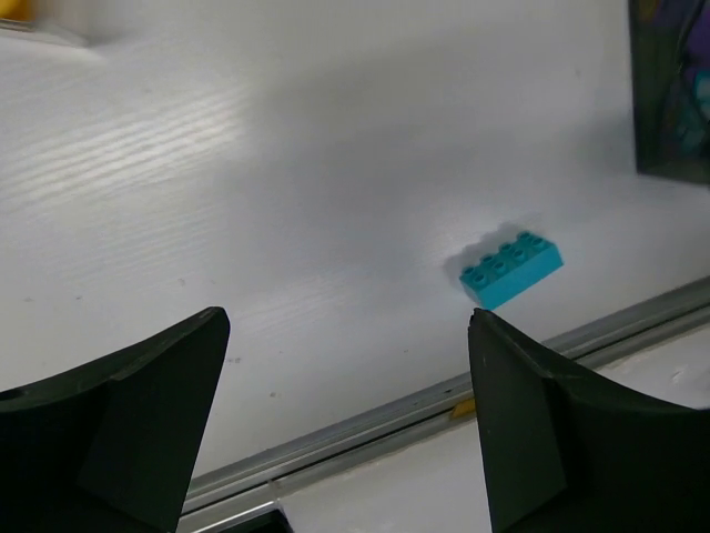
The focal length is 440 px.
What's the distance to pixel (133,153) from the camera position? Round it.
Answer:
0.25 m.
From this vantage point, how far off is pixel (670,32)? Round it.
Answer:
0.27 m.
How far does pixel (82,19) sit from pixel (133,153)? Round it.
Answer:
0.07 m.
What's the depth of pixel (178,104) in this frame? Round it.
Answer:
0.25 m.
For this image, determine the depth of pixel (82,19). Round it.
Answer:
0.23 m.
Please give distance of pixel (670,32) from pixel (178,104). Round it.
Answer:
0.31 m.
checking depth order, pixel (50,126) or pixel (385,275) nearer the camera?
Answer:
Pixel (50,126).
Find the real distance, not the image one, between pixel (279,428) and pixel (50,126). Round it.
Answer:
0.25 m.
